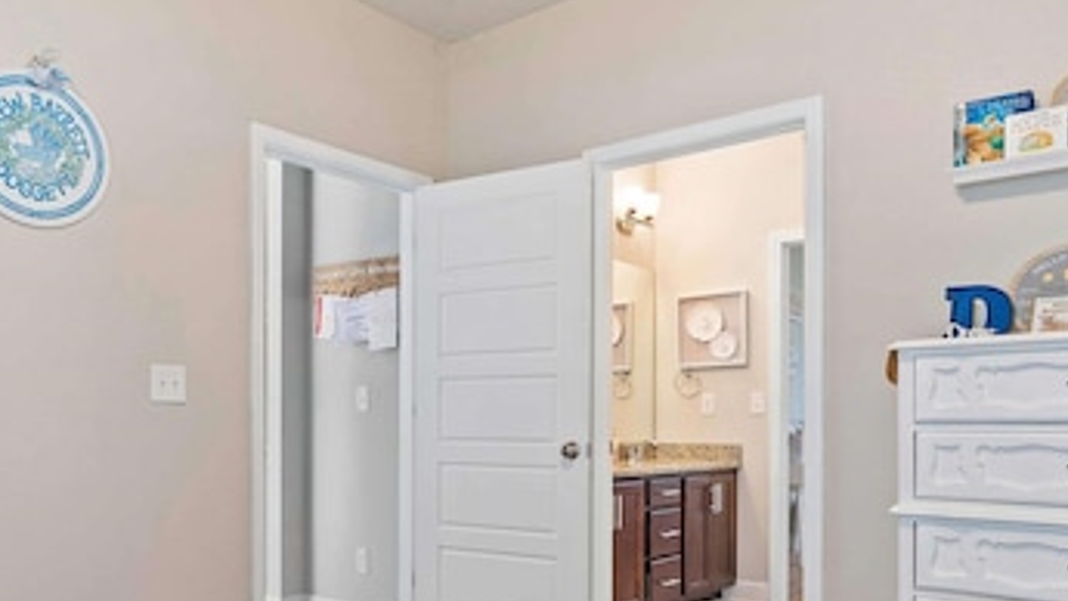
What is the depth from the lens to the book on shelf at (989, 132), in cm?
273.8
